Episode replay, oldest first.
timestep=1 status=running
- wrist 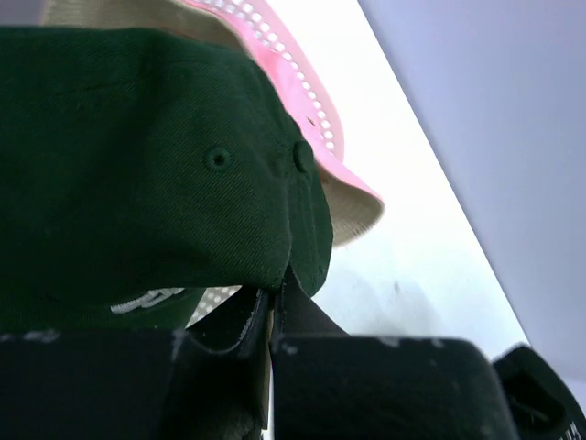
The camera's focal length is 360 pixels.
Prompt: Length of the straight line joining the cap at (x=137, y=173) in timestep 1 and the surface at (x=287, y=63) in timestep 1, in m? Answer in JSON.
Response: {"result_m": 0.290}

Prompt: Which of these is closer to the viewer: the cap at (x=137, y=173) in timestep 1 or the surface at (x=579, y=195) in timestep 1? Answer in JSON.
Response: {"result": "cap at (x=137, y=173) in timestep 1"}

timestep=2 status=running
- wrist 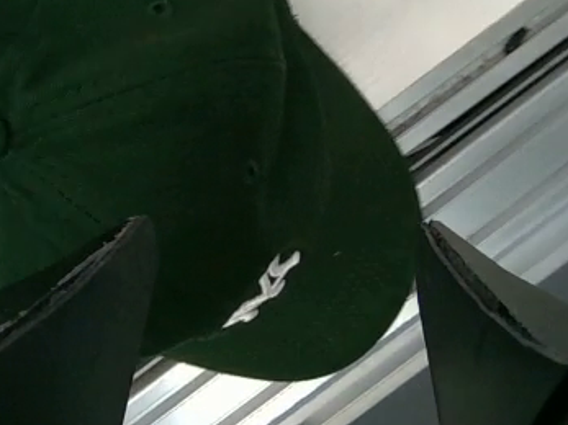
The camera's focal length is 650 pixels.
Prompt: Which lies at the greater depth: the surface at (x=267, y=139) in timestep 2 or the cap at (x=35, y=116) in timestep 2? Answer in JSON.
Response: {"result": "surface at (x=267, y=139) in timestep 2"}

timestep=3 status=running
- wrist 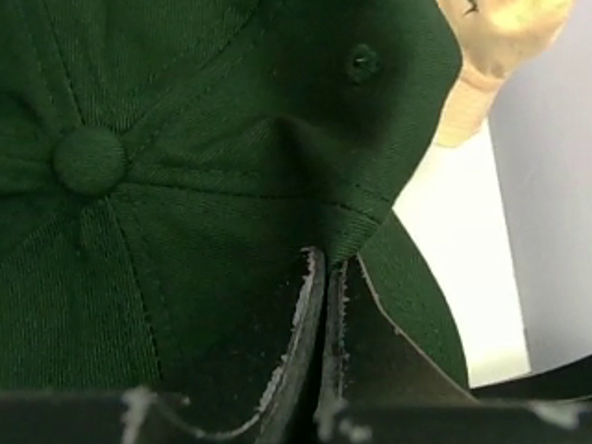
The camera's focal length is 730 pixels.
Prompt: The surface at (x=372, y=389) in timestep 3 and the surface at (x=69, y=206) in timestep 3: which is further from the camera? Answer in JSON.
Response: {"result": "surface at (x=69, y=206) in timestep 3"}

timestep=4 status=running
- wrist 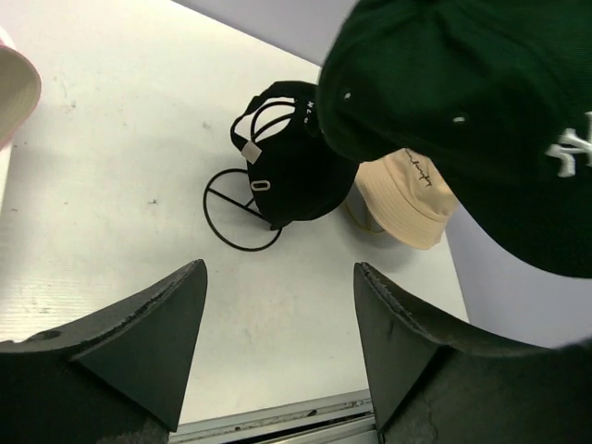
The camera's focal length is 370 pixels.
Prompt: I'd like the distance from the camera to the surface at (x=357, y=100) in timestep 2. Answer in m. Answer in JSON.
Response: {"result_m": 0.287}

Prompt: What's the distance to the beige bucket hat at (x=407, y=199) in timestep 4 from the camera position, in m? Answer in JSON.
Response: {"result_m": 0.602}

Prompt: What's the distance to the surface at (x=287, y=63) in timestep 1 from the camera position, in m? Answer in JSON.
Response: {"result_m": 0.357}

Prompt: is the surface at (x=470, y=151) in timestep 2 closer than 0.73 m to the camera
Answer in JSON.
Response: {"result": true}

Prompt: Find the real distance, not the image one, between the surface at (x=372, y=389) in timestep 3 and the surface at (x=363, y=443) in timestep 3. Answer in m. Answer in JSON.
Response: {"result_m": 0.049}

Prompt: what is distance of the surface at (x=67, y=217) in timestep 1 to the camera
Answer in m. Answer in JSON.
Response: {"result_m": 0.110}

